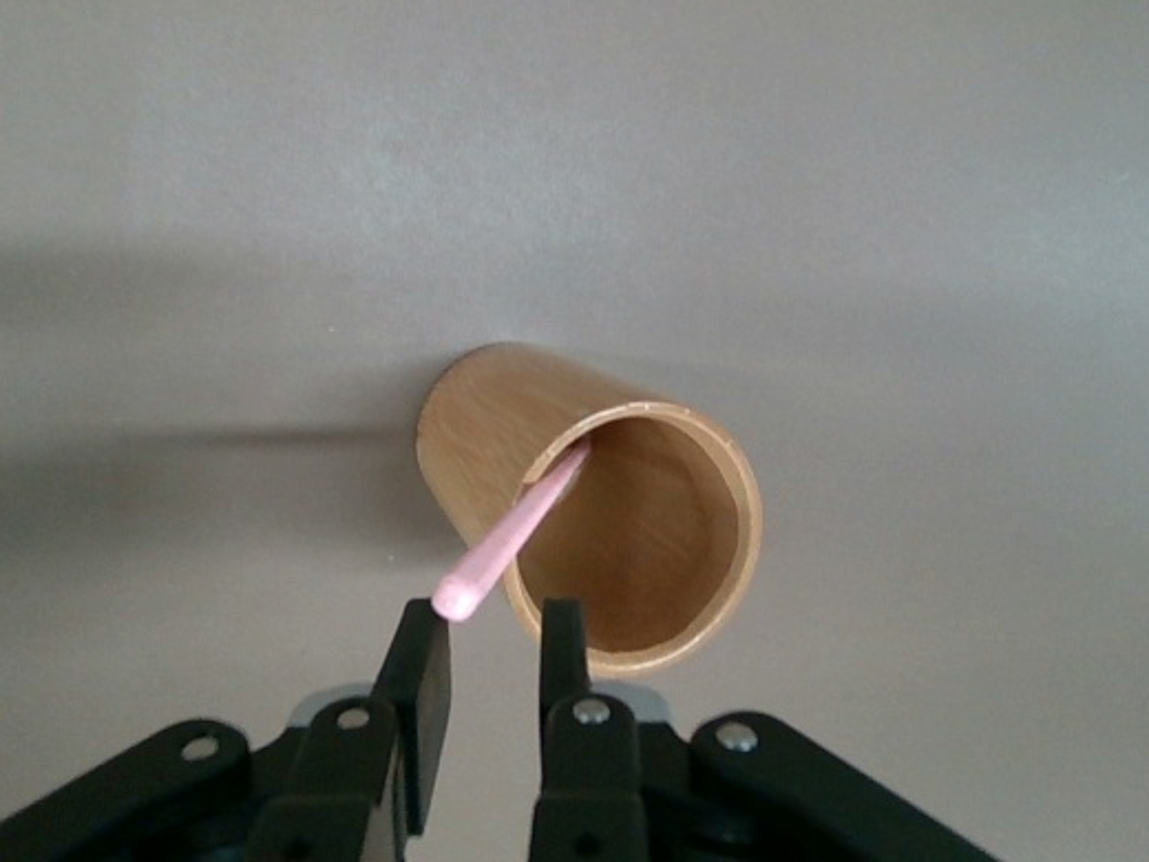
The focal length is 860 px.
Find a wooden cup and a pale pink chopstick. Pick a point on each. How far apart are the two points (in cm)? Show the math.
Wooden cup: at (650, 540), depth ≈ 29.1 cm
Pale pink chopstick: at (465, 586), depth ≈ 15.5 cm
Offset across the image ≈ 5.5 cm
Depth offset = 29.1 - 15.5 = 13.6 cm
Total distance = sqrt(offset across the image^2 + depth offset^2) = sqrt(5.5^2 + 13.6^2) = 14.7 cm
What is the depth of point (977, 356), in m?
0.43
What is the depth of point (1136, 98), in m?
0.44
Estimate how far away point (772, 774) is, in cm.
10.1
